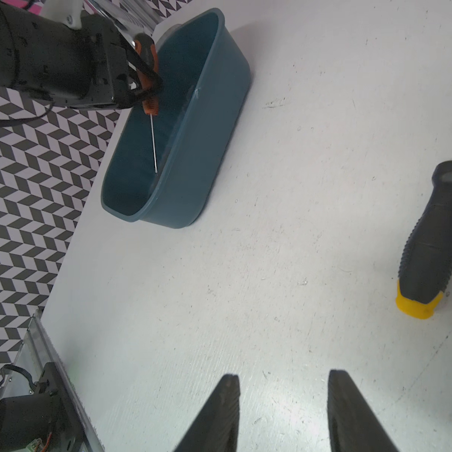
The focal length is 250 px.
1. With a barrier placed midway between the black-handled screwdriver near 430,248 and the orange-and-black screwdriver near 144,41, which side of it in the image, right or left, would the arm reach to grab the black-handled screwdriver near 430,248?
right
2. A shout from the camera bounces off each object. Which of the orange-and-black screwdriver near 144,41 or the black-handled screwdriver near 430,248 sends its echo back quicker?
the black-handled screwdriver
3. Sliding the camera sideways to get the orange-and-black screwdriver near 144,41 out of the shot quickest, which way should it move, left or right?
right
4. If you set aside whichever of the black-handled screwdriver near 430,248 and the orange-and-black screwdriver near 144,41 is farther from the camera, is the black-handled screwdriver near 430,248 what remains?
yes
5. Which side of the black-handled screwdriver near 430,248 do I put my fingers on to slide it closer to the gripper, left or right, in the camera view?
right
